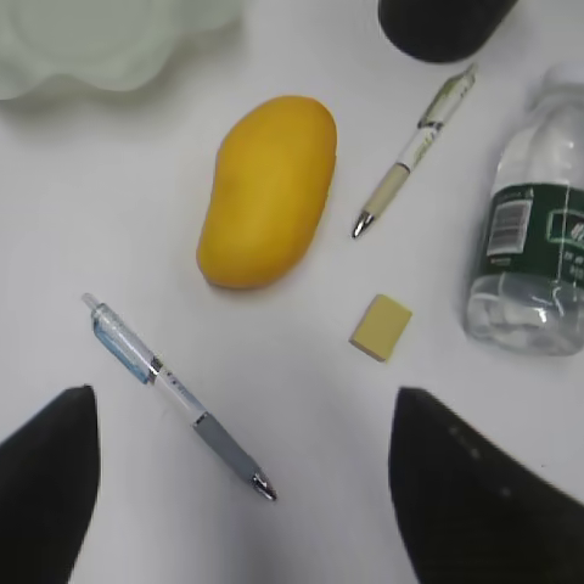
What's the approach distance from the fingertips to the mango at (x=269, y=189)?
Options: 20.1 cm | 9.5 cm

20.1 cm

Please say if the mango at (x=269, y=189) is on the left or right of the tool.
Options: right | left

right

